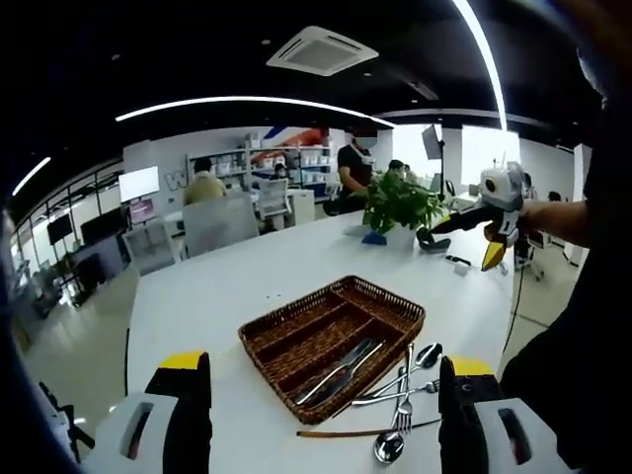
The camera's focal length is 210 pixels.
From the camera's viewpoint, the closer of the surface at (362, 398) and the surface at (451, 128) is the surface at (362, 398).
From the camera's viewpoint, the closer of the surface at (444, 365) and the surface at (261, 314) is the surface at (444, 365).
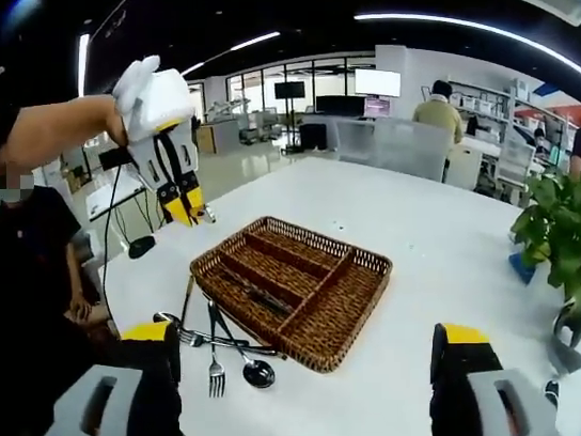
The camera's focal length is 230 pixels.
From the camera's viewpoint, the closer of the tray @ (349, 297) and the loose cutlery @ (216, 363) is the loose cutlery.
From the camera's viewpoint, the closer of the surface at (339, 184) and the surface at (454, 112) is the surface at (339, 184).
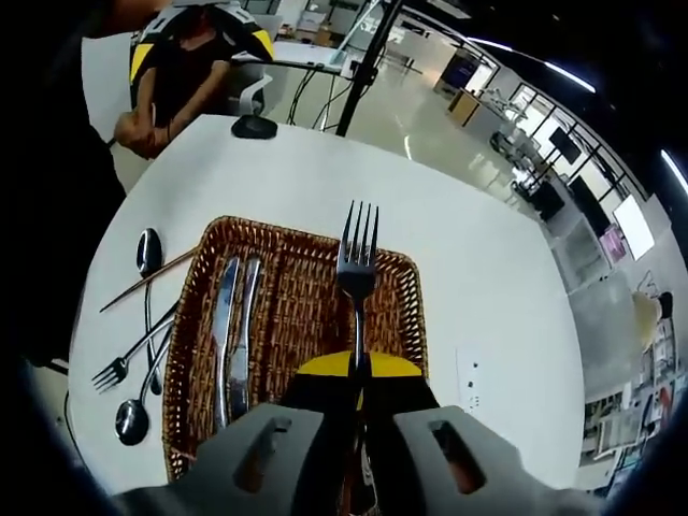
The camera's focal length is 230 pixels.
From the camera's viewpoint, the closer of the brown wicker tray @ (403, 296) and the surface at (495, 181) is the brown wicker tray @ (403, 296).
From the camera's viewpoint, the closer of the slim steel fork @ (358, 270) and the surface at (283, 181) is the slim steel fork @ (358, 270).
